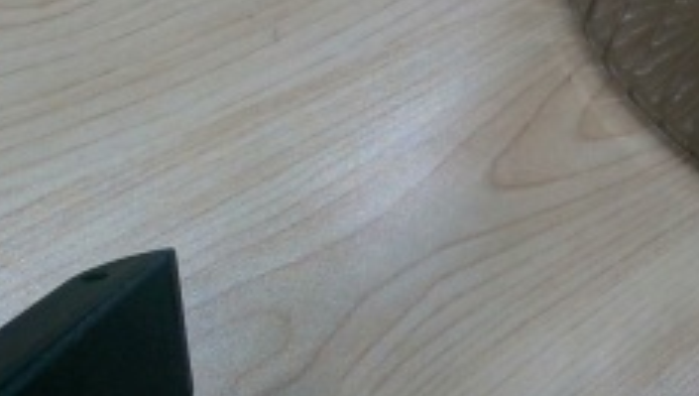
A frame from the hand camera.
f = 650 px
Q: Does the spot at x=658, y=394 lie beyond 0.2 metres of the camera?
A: no
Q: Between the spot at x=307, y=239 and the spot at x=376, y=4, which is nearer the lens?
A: the spot at x=307, y=239
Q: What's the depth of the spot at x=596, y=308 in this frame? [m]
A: 0.124 metres
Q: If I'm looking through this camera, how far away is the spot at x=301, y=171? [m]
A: 0.138 metres
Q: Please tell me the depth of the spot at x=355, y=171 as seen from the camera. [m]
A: 0.139 metres
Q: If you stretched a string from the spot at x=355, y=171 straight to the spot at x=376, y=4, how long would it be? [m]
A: 0.052 metres
